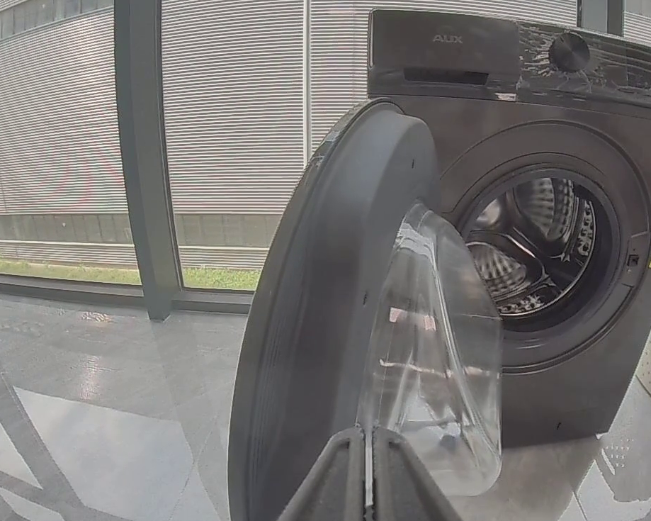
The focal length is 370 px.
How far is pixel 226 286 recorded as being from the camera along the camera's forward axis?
1369 mm

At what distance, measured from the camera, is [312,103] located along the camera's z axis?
109.4cm

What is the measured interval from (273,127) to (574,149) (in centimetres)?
90.5

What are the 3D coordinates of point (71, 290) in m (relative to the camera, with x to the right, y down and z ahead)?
(-1.063, 0.135, 1.385)

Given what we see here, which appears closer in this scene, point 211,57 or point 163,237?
point 211,57

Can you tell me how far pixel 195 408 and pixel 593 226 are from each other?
967 mm

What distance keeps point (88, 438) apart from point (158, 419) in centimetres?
17.9

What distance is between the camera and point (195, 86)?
110.8cm

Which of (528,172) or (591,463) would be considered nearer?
(528,172)

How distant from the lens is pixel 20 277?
146.1 cm

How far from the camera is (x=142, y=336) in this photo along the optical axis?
1185mm

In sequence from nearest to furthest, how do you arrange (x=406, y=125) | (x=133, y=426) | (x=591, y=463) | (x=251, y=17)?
(x=406, y=125), (x=591, y=463), (x=133, y=426), (x=251, y=17)

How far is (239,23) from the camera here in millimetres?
1018

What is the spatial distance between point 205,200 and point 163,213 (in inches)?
5.96

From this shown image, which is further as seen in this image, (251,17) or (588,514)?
(251,17)

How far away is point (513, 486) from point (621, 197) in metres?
0.591

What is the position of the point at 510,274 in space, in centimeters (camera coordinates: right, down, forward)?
(38.0, 3.3, 70.4)

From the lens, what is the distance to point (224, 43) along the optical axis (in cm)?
104.8

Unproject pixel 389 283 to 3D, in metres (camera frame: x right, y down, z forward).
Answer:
(0.039, 0.014, 0.225)

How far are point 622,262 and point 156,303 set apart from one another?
1340 millimetres

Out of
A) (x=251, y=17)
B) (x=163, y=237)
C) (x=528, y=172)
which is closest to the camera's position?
(x=528, y=172)

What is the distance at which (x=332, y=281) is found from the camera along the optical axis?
0.170m

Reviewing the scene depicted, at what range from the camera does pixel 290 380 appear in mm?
157
